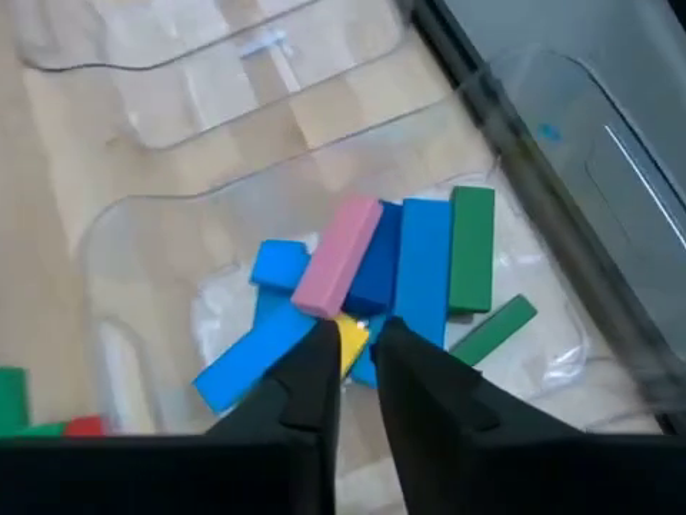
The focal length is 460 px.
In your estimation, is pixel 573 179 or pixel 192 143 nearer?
pixel 573 179

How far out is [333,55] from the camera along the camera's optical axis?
0.360m

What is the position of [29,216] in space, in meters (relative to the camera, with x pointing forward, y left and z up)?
(0.329, 0.234, 0.031)

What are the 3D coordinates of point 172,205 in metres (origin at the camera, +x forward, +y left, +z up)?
(0.328, 0.124, 0.038)

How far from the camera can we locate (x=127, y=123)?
348mm

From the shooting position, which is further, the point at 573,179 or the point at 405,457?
the point at 573,179

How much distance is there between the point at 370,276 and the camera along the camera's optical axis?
27.2 cm

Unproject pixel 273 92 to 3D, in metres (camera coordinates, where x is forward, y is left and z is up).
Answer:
(0.352, 0.053, 0.126)

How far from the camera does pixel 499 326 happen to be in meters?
0.269

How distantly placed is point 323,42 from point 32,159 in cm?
24.5

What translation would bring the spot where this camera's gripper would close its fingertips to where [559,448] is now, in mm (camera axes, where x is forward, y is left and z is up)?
(-67, -16, 2)

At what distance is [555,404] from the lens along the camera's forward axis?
0.282 meters

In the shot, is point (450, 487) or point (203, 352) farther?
point (203, 352)

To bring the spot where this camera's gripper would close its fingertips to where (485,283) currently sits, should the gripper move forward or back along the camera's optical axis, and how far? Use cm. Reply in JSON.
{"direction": "forward", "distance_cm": 16.4}

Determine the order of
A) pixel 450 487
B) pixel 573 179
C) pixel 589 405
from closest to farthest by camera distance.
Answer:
pixel 450 487
pixel 589 405
pixel 573 179

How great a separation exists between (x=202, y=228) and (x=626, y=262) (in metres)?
0.272

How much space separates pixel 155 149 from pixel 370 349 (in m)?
0.220

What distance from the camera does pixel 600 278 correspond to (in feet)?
0.955

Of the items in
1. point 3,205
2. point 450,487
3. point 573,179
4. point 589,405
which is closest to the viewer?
point 450,487

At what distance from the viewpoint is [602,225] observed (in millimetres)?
296

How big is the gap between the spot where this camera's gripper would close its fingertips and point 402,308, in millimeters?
160

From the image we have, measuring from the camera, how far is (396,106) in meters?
0.345

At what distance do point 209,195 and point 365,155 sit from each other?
116 millimetres

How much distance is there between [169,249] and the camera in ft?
1.045

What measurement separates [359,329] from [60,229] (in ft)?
0.760

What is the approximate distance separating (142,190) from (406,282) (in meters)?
0.204

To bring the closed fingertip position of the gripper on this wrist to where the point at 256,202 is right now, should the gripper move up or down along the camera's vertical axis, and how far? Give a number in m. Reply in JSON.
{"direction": "up", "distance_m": 0.058}
